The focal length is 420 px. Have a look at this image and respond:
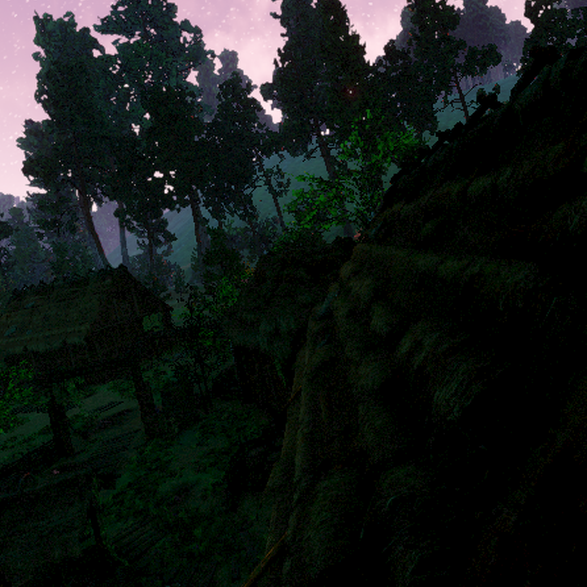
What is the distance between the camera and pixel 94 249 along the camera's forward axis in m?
82.2

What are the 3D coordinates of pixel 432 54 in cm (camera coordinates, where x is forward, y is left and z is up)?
(4943, -1780, 3060)

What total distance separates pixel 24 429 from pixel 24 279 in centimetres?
5867

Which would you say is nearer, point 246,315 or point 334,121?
point 246,315

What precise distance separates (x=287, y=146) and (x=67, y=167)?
29898 millimetres

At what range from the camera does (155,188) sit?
61493 millimetres

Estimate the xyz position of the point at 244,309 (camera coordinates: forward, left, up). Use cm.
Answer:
(1845, 203, -58)

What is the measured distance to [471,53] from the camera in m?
46.1

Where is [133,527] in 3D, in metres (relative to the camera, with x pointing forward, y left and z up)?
(12.68, 4.28, -6.25)

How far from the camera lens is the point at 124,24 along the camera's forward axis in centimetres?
7374

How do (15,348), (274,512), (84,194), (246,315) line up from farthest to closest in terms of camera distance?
(84,194) → (15,348) → (246,315) → (274,512)

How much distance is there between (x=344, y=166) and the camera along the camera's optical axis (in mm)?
58738

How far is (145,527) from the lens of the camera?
493 inches

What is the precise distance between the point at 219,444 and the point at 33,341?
24.1 meters

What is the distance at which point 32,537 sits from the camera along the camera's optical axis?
8597 millimetres

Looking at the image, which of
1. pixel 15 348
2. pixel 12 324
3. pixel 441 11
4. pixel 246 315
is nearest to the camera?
pixel 246 315

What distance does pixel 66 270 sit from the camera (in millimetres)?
65559

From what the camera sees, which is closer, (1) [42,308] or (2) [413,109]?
(1) [42,308]

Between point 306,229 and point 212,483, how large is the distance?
35932mm

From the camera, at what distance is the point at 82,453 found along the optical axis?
63.2ft

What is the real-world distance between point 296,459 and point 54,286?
37.7 meters

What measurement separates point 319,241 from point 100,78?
55029 mm

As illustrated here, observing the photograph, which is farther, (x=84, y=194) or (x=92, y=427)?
(x=84, y=194)
